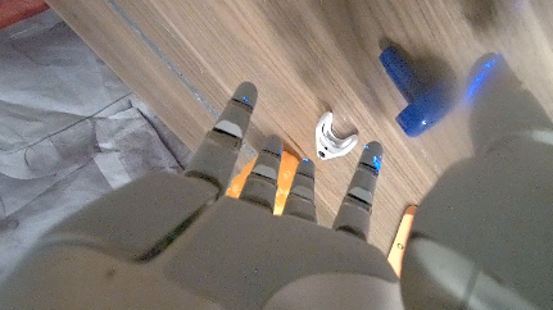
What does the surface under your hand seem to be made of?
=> It seems to be made of wood, or something with a wood-grain finish.
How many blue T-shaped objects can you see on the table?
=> Just one
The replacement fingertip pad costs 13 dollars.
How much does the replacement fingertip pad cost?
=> 13 dollars
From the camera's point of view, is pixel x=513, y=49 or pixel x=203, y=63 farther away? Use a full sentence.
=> Seen from the camera, of pixel x=203, y=63 and pixel x=513, y=49 the further one is pixel x=203, y=63.
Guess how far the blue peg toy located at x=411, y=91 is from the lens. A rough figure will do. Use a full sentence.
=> From the lens, the blue peg toy located at x=411, y=91 is about 15 cm away.
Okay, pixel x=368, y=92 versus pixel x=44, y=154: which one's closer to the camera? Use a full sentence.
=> In the comparison between pixel x=368, y=92 and pixel x=44, y=154, the closer to the camera is pixel x=368, y=92.
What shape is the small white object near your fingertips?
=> It is curved like a U or horseshoe, with a somewhat pointed base.
